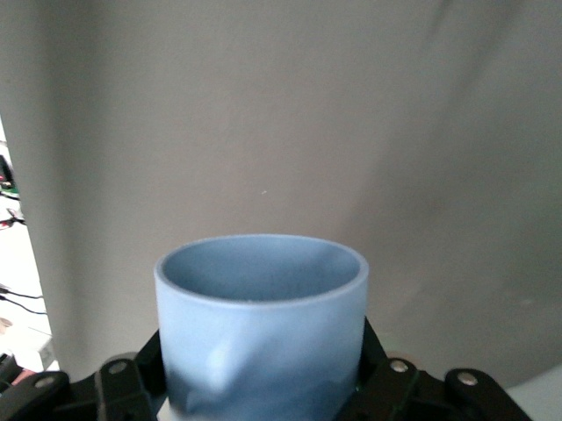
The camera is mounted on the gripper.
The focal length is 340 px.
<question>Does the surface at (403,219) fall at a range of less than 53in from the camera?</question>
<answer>yes</answer>
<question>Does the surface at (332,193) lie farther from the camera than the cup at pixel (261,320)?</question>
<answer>yes</answer>
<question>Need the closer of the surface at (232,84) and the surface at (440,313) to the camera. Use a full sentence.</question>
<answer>Of the surface at (232,84) and the surface at (440,313), nearest the camera position is the surface at (232,84).</answer>
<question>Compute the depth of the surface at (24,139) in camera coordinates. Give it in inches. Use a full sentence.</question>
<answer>The surface at (24,139) is at a depth of 25in.</answer>
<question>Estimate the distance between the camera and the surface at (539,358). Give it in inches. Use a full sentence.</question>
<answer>As far as I can tell, the surface at (539,358) is 28in from the camera.</answer>
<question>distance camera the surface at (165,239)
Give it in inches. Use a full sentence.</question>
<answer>The surface at (165,239) appears at a camera distance of 28in.</answer>
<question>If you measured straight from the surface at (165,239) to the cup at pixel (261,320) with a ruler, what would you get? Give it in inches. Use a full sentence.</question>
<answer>The estimated distance from the cup at pixel (261,320) to the surface at (165,239) is 27in.</answer>
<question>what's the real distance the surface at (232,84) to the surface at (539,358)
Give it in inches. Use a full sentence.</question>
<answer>Measured point to point, the surface at (232,84) and the surface at (539,358) are 32in apart.</answer>
